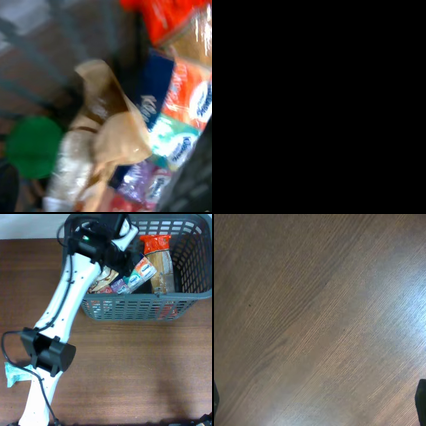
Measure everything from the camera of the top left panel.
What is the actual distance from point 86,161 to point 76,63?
106 mm

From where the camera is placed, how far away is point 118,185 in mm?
202

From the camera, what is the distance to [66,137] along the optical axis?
203 millimetres

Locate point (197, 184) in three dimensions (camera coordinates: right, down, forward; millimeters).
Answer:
(134, 116, 268)

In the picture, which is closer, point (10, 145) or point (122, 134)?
point (122, 134)

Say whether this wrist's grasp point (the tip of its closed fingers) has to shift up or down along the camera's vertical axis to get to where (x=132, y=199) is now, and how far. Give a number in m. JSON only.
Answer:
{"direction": "down", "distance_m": 0.065}

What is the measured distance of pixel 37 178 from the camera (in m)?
0.23

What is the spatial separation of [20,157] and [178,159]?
0.18 m

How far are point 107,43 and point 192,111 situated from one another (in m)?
0.12

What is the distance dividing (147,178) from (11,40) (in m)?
0.17

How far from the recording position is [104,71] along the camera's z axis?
0.761ft

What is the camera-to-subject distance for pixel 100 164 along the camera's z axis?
0.18m

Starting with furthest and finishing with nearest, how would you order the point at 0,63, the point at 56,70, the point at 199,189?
the point at 199,189 → the point at 56,70 → the point at 0,63

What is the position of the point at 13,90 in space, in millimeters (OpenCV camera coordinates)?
(-89, -15, 194)

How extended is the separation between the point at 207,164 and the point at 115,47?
213 millimetres

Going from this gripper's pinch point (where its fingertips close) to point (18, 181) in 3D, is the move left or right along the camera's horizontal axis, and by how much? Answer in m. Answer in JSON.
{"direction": "left", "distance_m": 0.047}

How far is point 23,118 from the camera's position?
0.820ft

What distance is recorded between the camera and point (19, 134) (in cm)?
23.2

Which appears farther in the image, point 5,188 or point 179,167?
point 179,167

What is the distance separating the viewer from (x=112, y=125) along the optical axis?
16.6 cm

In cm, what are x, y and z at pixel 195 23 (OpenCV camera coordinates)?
(8.4, -7.7, 17.0)

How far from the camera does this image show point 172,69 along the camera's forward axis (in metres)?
0.16

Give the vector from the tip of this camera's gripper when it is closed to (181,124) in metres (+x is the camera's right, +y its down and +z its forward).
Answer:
(0.061, -0.018, 0.073)

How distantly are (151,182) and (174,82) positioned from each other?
0.10 metres

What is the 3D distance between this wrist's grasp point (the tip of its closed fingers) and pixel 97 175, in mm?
114

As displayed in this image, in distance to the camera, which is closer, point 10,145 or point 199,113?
point 199,113

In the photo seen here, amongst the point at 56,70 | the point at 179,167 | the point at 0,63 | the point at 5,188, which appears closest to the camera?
the point at 5,188
